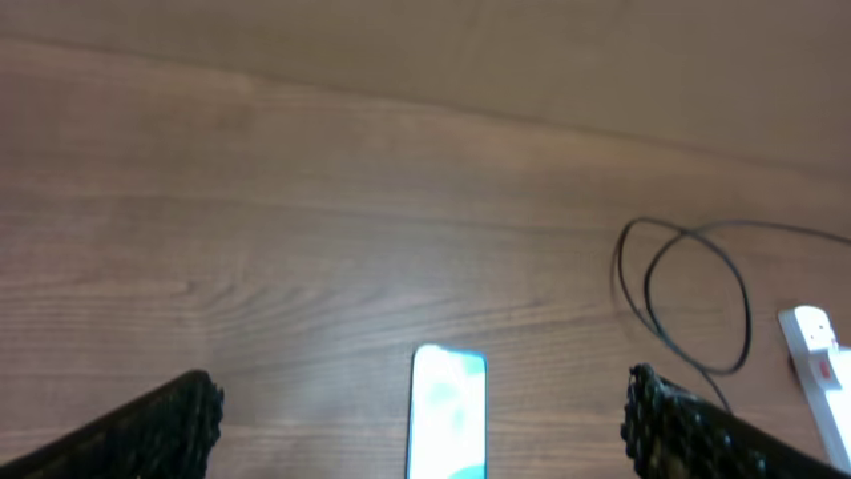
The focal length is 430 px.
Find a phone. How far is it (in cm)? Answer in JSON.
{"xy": [447, 430], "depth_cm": 40.5}
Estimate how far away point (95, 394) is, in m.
0.348
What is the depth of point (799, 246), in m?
0.653
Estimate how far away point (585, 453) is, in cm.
44.1
